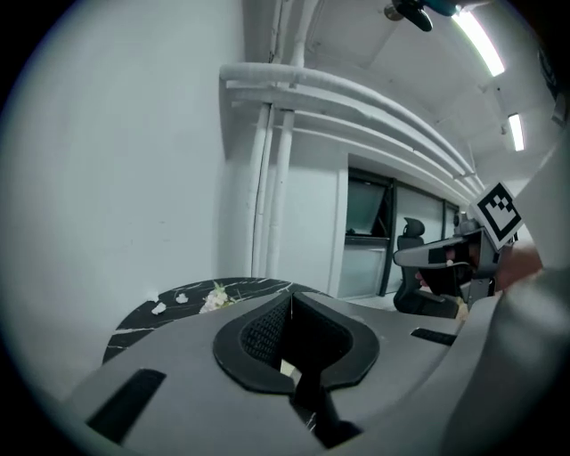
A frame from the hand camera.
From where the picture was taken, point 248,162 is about 107.4 centimeters away.
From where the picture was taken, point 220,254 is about 105.3 centimeters away.
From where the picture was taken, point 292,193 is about 111.1 centimeters away.
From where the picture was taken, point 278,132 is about 98.8 centimeters away.
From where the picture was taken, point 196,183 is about 67.2 centimeters away.
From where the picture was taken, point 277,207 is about 91.5 centimeters away.
